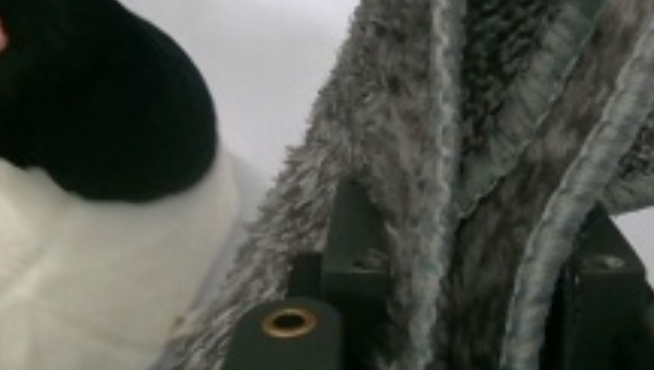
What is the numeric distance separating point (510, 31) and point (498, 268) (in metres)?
0.034

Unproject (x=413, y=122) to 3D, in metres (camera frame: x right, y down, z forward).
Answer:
(0.012, -0.009, 0.091)

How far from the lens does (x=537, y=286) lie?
0.072 meters

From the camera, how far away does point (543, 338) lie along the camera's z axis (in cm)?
7.3

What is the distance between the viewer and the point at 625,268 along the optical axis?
0.070 m

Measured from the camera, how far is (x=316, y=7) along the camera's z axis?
289mm

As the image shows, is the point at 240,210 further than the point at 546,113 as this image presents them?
Yes

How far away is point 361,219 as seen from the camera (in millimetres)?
89

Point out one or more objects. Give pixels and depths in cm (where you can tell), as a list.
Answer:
- panda paw (62, 74)
- cloth (519, 89): 8.7 cm

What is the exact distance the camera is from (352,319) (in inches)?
3.08

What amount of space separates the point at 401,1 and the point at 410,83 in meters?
0.015

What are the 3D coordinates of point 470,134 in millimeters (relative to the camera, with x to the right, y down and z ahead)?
(20, -7, 88)

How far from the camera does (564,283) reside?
0.072m

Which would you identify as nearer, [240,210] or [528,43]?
[528,43]

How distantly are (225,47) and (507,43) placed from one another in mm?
224

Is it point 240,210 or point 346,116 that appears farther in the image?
point 240,210

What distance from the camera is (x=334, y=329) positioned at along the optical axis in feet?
0.231
